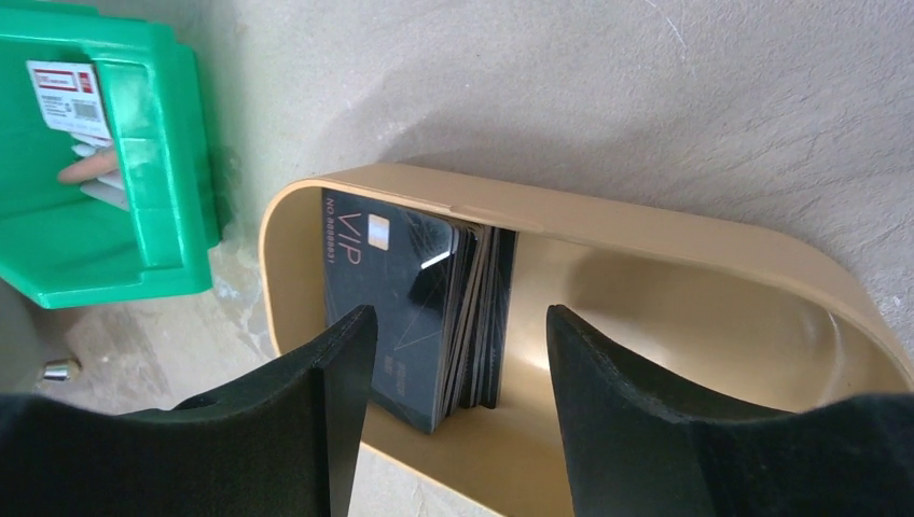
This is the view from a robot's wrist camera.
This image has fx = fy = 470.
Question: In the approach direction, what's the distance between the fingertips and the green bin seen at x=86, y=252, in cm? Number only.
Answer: 7.0

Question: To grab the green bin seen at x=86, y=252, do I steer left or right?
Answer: left

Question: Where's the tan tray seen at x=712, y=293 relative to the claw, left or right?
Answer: right

